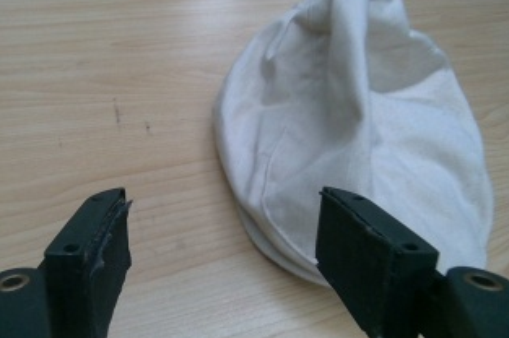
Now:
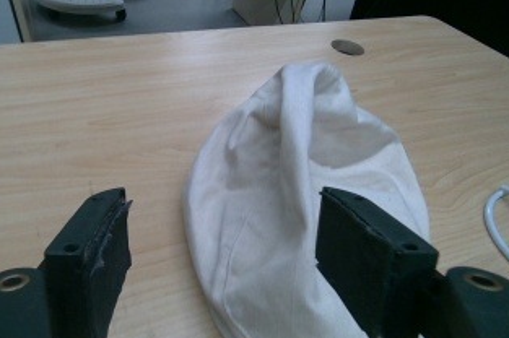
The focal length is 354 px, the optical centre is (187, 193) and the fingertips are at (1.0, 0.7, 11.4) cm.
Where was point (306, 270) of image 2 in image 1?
[362, 161]
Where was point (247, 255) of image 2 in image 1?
[288, 161]
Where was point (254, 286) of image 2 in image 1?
[298, 186]
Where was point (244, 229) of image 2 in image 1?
[284, 138]
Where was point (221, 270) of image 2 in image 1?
[259, 177]
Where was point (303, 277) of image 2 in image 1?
[358, 168]
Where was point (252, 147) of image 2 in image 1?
[293, 57]
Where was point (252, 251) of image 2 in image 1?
[294, 157]
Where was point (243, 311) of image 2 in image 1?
[284, 211]
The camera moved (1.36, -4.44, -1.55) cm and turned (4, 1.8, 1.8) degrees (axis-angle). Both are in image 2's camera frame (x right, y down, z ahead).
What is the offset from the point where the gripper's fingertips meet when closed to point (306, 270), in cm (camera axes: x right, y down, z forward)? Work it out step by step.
Same point in image 1: (362, 161)
Lens distortion: small
Corrected for the turn = (362, 161) rotated by (-4, -1.8, -1.8) degrees = (347, 181)
Shift in y = 181 - 270 = -89 px
Pixels from centre = 181 - 193 = -12 px
Depth = (focal length * move down - pixels from centre * move ahead) / shift = (354 * (-4.44) - (-12) * (-1.55)) / (-89) = (-1571.76 - 18.6) / (-89) = -1590.36 / (-89) = 17.9 cm
Right of the camera = (x - centre x) * depth / focal length = (306 - 187) * 17.9 / 354 = 6.0 cm
Down from the camera = (y - centre y) * depth / focal length = (270 - 193) * 17.9 / 354 = 3.9 cm
Offset = (right, down, depth) - fingertips = (6.0, 3.9, 17.9) - (1.0, 0.7, 11.4) = (5.0, 3.2, 6.5) cm
If I closed now, would that point be between the fingertips? no
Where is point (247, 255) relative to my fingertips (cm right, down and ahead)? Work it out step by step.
Same point in image 1: (288, 161)
Lens distortion: small
Corrected for the turn = (288, 161) rotated by (-4, -1.8, -1.8) degrees = (275, 183)
Shift in y = 183 - 255 = -72 px
Pixels from centre = 183 - 193 = -10 px
Depth = (focal length * move down - pixels from centre * move ahead) / shift = (354 * (-4.44) - (-10) * (-1.55)) / (-72) = (-1571.76 - 15.5) / (-72) = -1587.26 / (-72) = 22.0 cm
Right of the camera = (x - centre x) * depth / focal length = (247 - 187) * 22.0 / 354 = 3.7 cm
Down from the camera = (y - centre y) * depth / focal length = (255 - 193) * 22.0 / 354 = 3.9 cm
Offset = (right, down, depth) - fingertips = (3.7, 3.9, 22.0) - (1.0, 0.7, 11.4) = (2.7, 3.2, 10.6) cm
If I closed now, would that point be between the fingertips? no
